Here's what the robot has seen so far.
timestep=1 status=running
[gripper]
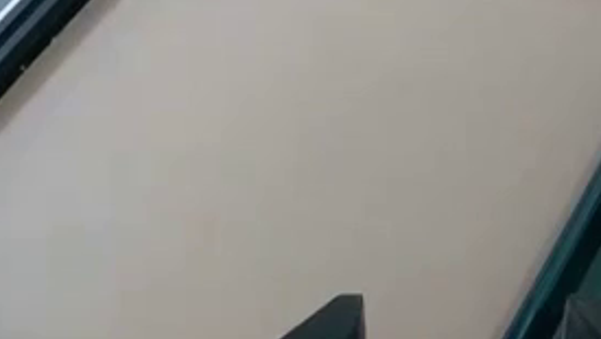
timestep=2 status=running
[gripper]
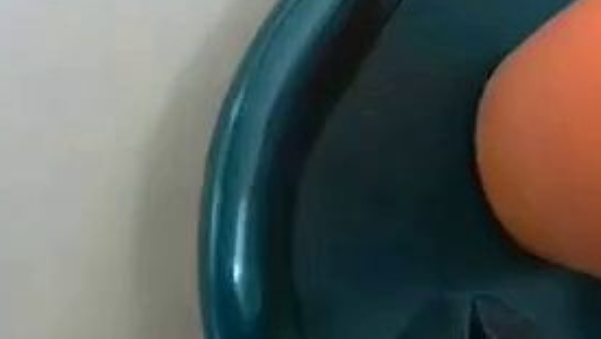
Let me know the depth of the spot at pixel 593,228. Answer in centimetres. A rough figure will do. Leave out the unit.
12
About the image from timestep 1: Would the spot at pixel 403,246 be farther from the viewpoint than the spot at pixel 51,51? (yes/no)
No
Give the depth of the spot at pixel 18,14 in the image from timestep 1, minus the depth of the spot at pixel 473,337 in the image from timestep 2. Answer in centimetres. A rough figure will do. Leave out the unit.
36
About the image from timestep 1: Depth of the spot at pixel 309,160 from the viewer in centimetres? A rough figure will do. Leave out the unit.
40
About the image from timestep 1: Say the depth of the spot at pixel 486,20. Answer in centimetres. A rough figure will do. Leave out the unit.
42
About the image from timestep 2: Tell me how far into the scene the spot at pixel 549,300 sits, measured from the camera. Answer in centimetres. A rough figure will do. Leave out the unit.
14
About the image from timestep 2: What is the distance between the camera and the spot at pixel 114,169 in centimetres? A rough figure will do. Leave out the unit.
12
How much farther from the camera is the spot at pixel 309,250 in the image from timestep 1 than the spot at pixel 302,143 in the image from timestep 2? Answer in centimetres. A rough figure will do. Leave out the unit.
25
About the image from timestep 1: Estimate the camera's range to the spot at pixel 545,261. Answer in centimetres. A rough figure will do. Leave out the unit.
36
